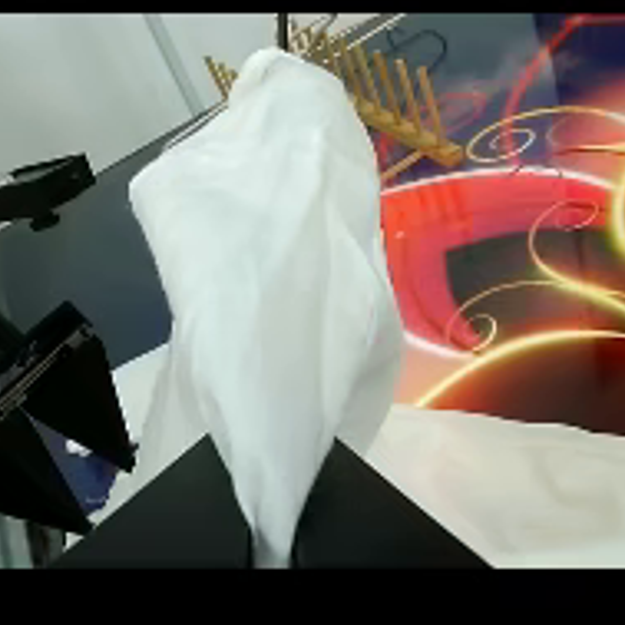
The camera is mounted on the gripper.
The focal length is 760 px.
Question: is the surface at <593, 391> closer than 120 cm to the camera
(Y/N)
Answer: Y

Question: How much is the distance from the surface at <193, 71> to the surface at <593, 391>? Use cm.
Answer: approx 114.8 cm

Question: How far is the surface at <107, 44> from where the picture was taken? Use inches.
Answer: The surface at <107, 44> sits about 54.8 in away.

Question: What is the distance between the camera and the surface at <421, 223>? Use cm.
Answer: About 74.3 cm from the camera.

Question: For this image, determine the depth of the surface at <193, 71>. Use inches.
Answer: It's about 57.5 in away.

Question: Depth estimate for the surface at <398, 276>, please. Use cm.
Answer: 69.3 cm from the camera.

